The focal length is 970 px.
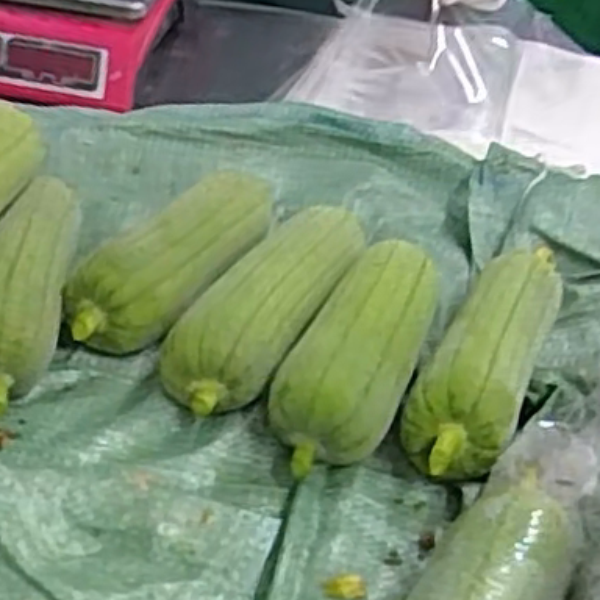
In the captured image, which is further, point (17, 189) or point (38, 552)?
point (17, 189)

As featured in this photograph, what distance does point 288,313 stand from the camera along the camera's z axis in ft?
1.91

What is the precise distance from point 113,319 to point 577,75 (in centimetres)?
67.0

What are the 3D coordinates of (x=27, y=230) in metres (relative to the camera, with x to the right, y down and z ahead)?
(-0.174, -0.044, 0.613)

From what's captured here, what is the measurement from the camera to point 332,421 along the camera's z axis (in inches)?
20.20

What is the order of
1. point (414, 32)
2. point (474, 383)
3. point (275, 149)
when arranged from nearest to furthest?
point (474, 383) → point (275, 149) → point (414, 32)

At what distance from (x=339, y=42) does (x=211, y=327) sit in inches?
22.18

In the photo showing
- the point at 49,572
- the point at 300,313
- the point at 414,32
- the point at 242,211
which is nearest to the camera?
the point at 49,572

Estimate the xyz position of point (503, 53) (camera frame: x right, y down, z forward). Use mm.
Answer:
(210, -254, 1014)

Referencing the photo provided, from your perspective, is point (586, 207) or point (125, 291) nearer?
point (125, 291)

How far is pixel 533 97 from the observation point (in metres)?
1.00

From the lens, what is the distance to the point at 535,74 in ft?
3.33

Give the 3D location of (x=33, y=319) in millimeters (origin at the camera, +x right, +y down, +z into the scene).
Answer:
(-149, 11, 539)

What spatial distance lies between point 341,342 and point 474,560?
0.481 feet

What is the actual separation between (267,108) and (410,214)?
0.15 m

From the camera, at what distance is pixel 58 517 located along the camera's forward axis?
0.49 meters

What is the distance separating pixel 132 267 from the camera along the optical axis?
584 mm

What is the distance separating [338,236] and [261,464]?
0.18 m

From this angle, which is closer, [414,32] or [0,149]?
[0,149]

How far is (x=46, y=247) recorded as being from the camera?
0.60 m

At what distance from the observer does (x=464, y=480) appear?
0.54 m

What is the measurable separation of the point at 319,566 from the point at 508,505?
0.318ft

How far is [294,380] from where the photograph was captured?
0.52 metres
